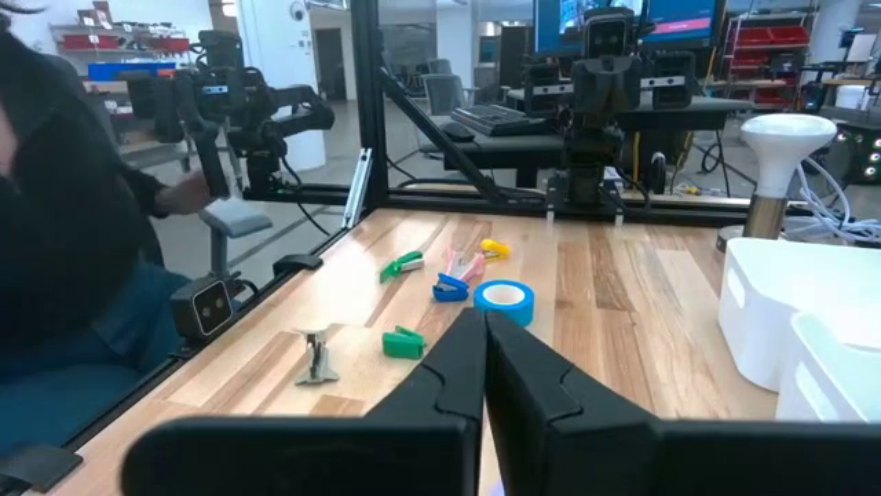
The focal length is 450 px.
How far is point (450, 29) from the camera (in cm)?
401.7
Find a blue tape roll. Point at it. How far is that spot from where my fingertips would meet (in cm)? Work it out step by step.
Where the fingertips would meet: at (484, 327), depth ≈ 10.9 cm
Blue tape roll: at (503, 295), depth ≈ 47.6 cm
Ahead = object depth - fingertip depth = 47.6 - 10.9 = 36.7 cm
Right of the fingertips ≈ 5.5 cm
Down from the fingertips ≈ 2.8 cm
Straight-line distance = sqrt(ahead^2 + right^2 + down^2) = sqrt(36.7^2 + 5.5^2 + 2.8^2) = 37.2 cm
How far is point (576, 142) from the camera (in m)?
0.684
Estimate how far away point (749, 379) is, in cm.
36.5
